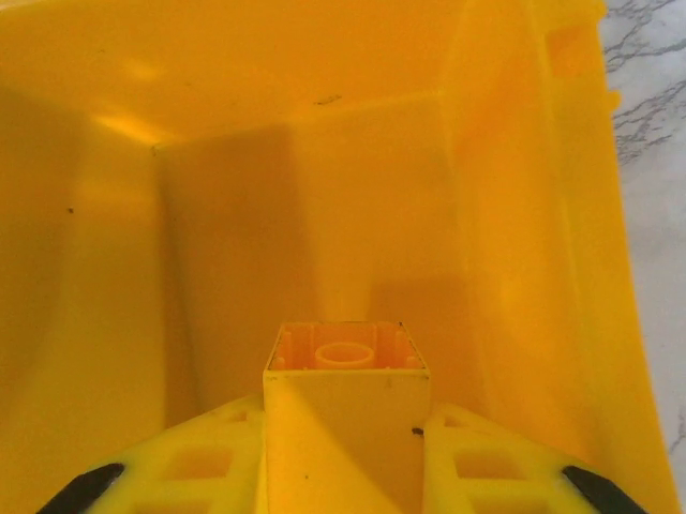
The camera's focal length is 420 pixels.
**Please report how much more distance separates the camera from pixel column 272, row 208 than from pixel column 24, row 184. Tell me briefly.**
Roughly 5.4 centimeters farther from the camera.

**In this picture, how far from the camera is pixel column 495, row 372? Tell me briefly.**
Close to 12.5 centimeters.

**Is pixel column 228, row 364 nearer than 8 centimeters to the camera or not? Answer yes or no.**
No.

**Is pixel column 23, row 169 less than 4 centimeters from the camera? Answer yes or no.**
No.

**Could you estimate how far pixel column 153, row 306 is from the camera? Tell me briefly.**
Around 12.8 centimeters.

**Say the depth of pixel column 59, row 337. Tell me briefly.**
9.2 centimeters or so.

